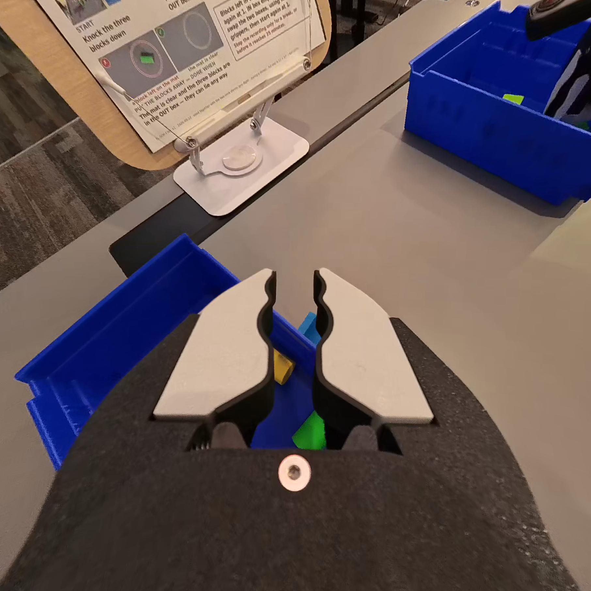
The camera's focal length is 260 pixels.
<question>Looking at this photo, what's the depth of the surface at (575, 339)? No need to be exact.</question>
<answer>29 cm</answer>
<question>what is distance of the surface at (293, 210) to the camera
No need to be exact.</question>
<answer>42 cm</answer>
<question>camera to the surface at (96, 191) distance pls
No need to be exact.</question>
<answer>162 cm</answer>
<question>At what distance from the camera does the surface at (553, 512) appear? No need to be exact.</question>
<answer>24 cm</answer>
